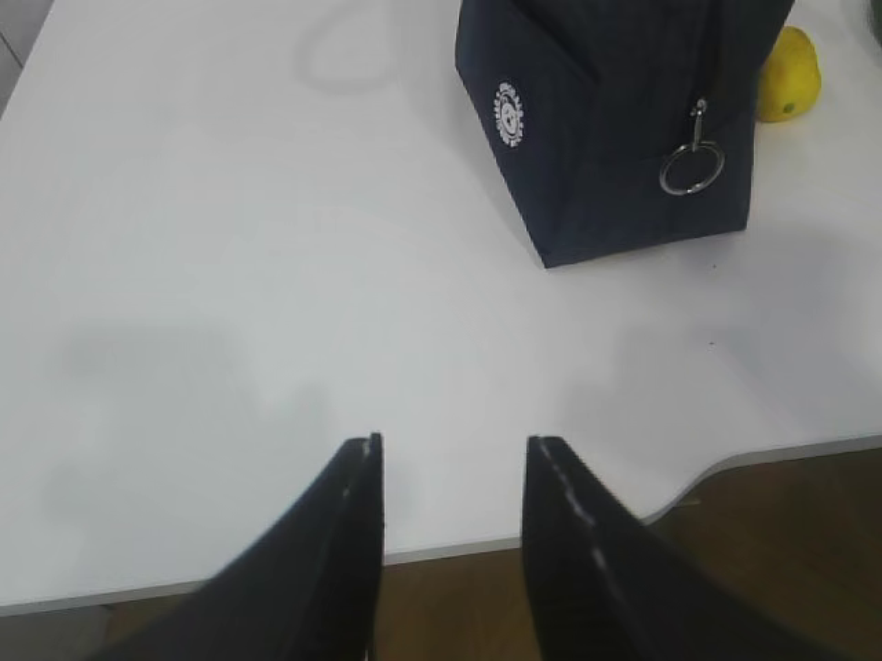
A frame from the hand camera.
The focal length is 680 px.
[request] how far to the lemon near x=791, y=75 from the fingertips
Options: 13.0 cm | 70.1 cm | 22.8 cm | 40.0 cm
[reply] 40.0 cm
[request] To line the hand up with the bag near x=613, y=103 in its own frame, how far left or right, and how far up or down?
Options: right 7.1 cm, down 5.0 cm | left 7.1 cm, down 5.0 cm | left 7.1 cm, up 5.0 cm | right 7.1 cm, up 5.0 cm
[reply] right 7.1 cm, up 5.0 cm
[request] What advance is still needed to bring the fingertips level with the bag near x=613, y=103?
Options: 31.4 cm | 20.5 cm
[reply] 20.5 cm
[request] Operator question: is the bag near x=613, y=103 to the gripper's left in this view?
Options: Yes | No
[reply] No
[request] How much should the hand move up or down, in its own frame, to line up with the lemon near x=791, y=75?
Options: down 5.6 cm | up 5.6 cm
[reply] up 5.6 cm
